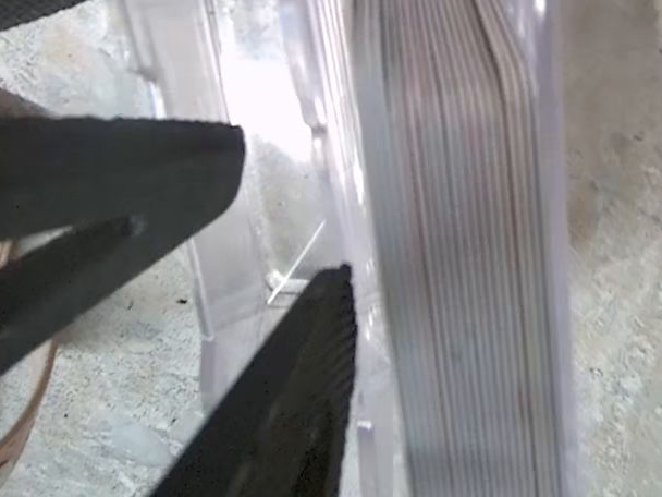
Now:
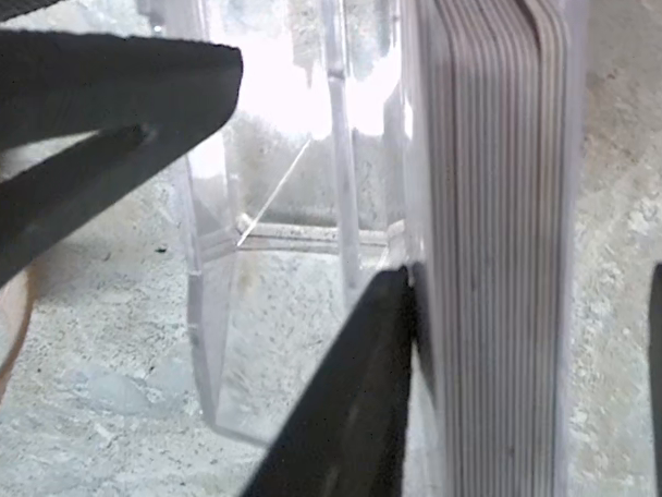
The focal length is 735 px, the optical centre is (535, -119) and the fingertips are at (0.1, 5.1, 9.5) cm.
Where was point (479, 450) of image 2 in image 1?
out of view
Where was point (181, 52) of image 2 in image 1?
[173, 132]
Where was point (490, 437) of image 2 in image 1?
out of view
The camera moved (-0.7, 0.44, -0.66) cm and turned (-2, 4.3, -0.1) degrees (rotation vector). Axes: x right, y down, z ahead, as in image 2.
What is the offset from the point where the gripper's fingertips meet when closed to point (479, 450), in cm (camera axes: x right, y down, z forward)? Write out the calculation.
In image 1: out of view, so can't triangulate
Depth by eye: about 8.9 cm
Right of the camera: about -0.7 cm
Down from the camera: about 6.4 cm
From the fingertips = (right, down, depth) - fingertips = (-0.7, 6.4, 8.9) - (0.1, 5.1, 9.5) = (-0.8, 1.3, -0.6) cm
Between the fingers? yes
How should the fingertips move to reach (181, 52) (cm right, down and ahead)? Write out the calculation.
In image 1: (173, 132)
Lens distortion: small
With the camera's turn undone = (173, 132) rotated by (2, -4.3, 0.1) degrees = (106, 113)
Parallax in x = 106 - 181 = -75 px
Pixels from centre = 106 - 535 = -429 px
Depth = (focal length * move right - pixels from centre * move ahead) / parallax = (735 * (-0.7) - (-429) * (-0.66)) / (-75) = (-514.5 - 283.14) / (-75) = -797.64 / (-75) = 10.6 cm
Right of the camera: about -5.1 cm
Down from the camera: about 2.3 cm
From the fingertips = (right, down, depth) - fingertips = (-5.1, 2.3, 10.6) - (0.1, 5.1, 9.5) = (-5.2, -2.8, 1.1) cm
Between the fingers? no
